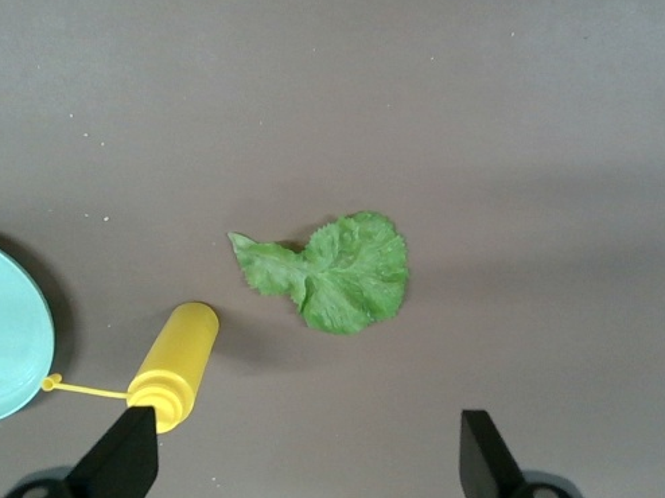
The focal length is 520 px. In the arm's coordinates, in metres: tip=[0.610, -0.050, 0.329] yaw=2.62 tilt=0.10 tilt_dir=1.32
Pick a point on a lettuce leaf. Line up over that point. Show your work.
Lettuce leaf: at (346, 280)
Spot straight below the gripper: (322, 220)
Gap right in the image ≈ 0.021 m
Gap up in the image ≈ -0.055 m
Image right, in the arm's axes = (cos(yaw), sin(yaw)) = (cos(2.62), sin(2.62)) = (-0.867, 0.498)
Image up, in the arm's axes = (-sin(yaw), cos(yaw)) = (-0.498, -0.867)
Move = gap right × image right + gap up × image up = 0.021 × (-0.867, 0.498) + (-0.055) × (-0.498, -0.867) = (0.009, 0.058) m
New position = tip + move = (0.610, -0.050) + (0.009, 0.058) = (0.619, 0.008) m
Distance to move = √(0.009² + 0.058²) = 0.059 m
Lined up before moving (within 0.02 m)? 0.059 ≥ 0.02, so no
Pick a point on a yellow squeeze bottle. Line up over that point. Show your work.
Yellow squeeze bottle: at (166, 384)
Spot straight below the gripper: (322, 220)
Gap right in the image ≈ -0.113 m
Gap up in the image ≈ -0.094 m
Image right, in the arm's axes = (cos(yaw), sin(yaw)) = (cos(2.62), sin(2.62)) = (-0.867, 0.498)
Image up, in the arm's axes = (-sin(yaw), cos(yaw)) = (-0.498, -0.867)
Move = gap right × image right + gap up × image up = -0.113 × (-0.867, 0.498) + (-0.094) × (-0.498, -0.867) = (0.145, 0.025) m
New position = tip + move = (0.610, -0.050) + (0.145, 0.025) = (0.755, -0.025) m
Distance to move = √(0.145² + 0.025²) = 0.147 m
Lined up before moving (within 0.02 m)? 0.147 ≥ 0.02, so no
